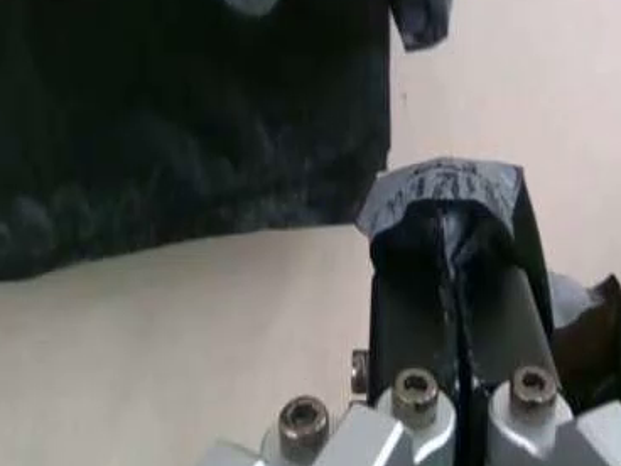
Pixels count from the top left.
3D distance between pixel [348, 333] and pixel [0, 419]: 28.7 centimeters.
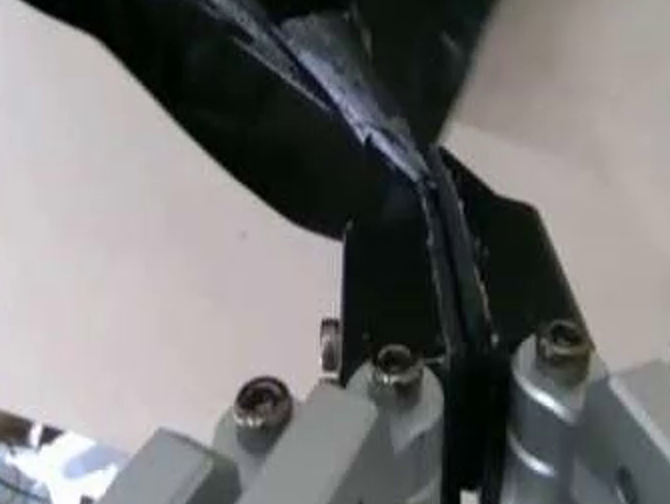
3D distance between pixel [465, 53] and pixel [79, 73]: 26.6 centimeters.
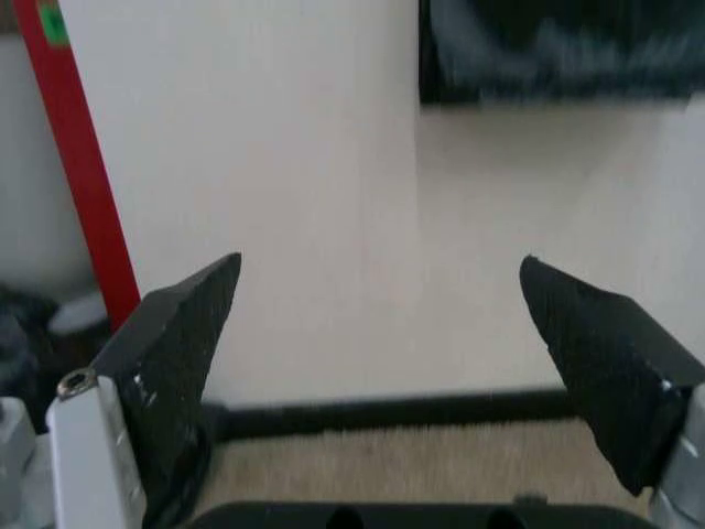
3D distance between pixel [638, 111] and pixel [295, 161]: 43.5 centimeters.
